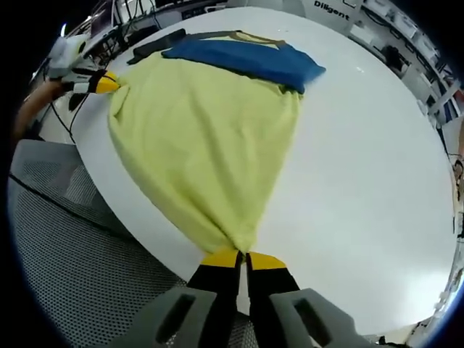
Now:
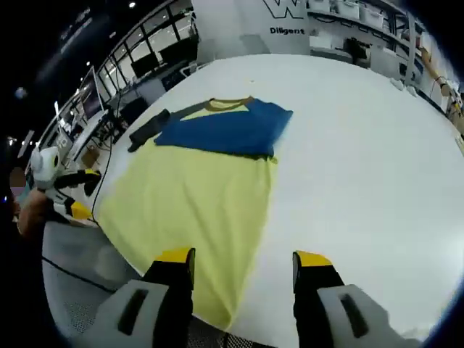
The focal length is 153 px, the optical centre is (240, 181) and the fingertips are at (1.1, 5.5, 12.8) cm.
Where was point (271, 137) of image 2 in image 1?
[302, 77]
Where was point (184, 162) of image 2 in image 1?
[195, 75]
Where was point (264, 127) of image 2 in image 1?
[295, 67]
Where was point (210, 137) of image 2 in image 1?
[231, 58]
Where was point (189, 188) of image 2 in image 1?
[198, 98]
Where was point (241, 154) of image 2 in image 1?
[265, 79]
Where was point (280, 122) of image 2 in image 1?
[312, 70]
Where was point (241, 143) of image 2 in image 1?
[268, 68]
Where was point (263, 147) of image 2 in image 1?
[293, 80]
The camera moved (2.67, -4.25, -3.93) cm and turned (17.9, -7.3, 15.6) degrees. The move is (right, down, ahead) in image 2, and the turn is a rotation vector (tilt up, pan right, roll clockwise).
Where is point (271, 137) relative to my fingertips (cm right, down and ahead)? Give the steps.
Match in image 1: (302, 77)
Lens distortion: too large to triangulate
Estimated depth ≈ 24.8 cm
Right of the camera ≈ 5.2 cm
Down from the camera ≈ -7.5 cm
From the fingertips = (right, down, depth) - fingertips = (5.2, -7.5, 24.8) - (1.1, 5.5, 12.8) = (4.1, -13.0, 12.0) cm
Would the fingertips close on that exact spot? no
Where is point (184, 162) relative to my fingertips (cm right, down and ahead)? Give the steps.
Match in image 1: (195, 75)
Lens distortion: too large to triangulate
Estimated depth ≈ 27.2 cm
Right of the camera ≈ -10.5 cm
Down from the camera ≈ -3.6 cm
From the fingertips = (right, down, depth) - fingertips = (-10.5, -3.6, 27.2) - (1.1, 5.5, 12.8) = (-11.6, -9.1, 14.4) cm
Would the fingertips close on that exact spot? no
